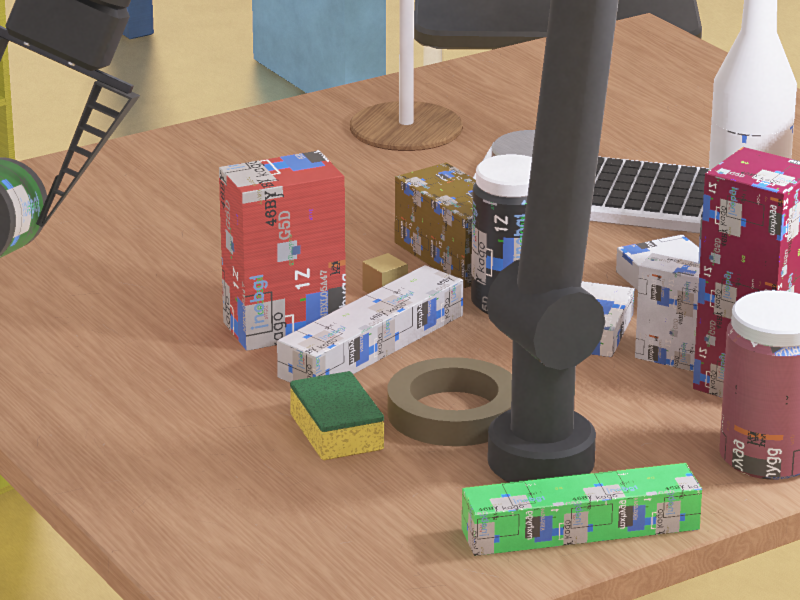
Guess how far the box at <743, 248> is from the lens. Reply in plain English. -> Roughly 2.32 m from the viewpoint.
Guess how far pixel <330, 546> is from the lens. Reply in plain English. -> Roughly 2.17 m from the viewpoint.
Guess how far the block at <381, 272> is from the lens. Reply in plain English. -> Roughly 2.54 m from the viewpoint.
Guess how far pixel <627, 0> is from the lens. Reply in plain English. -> Roughly 4.29 m from the viewpoint.
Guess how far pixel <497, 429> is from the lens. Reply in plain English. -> Roughly 2.27 m from the viewpoint.
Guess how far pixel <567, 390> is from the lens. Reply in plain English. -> Roughly 2.23 m from the viewpoint.
